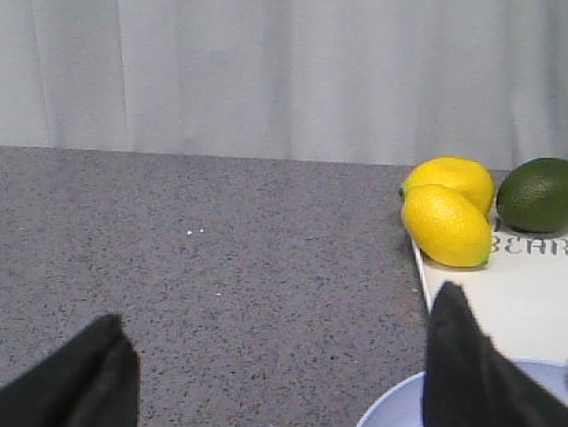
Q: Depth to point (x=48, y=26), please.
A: Roughly 71.6 centimeters
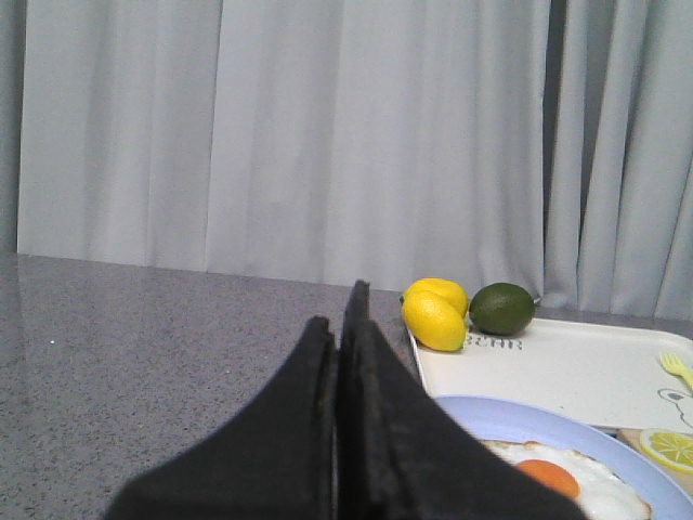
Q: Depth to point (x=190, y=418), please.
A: Roughly 44.0 centimeters
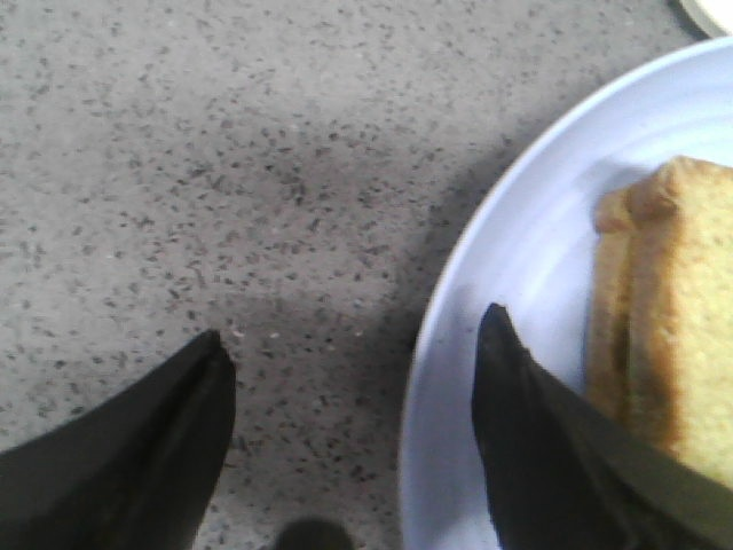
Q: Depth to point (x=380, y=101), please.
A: Roughly 17.0 centimeters
